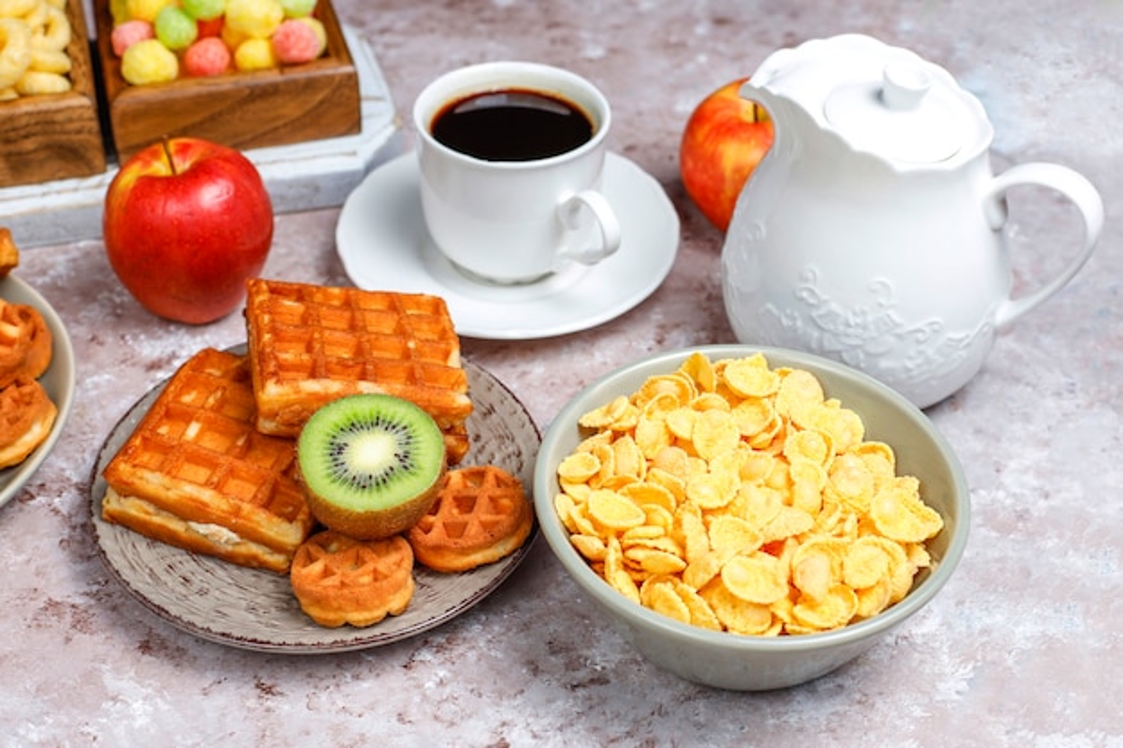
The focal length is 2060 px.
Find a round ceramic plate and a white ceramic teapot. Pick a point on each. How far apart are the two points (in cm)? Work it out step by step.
Round ceramic plate: at (269, 592), depth ≈ 77.9 cm
White ceramic teapot: at (879, 217), depth ≈ 81.0 cm
Difference across the image ≈ 27.6 cm
Depth difference = 81.0 - 77.9 = 3.1 cm
Total distance = √(difference across the image² + depth difference²) = √(27.6² + 3.1²) = 27.8 cm
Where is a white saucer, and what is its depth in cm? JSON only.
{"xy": [490, 307], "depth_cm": 92.2}
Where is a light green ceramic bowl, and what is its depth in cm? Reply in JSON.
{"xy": [765, 650], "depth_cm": 71.2}
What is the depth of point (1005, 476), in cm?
85.8
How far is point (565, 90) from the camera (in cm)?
93.3
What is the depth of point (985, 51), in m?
1.132
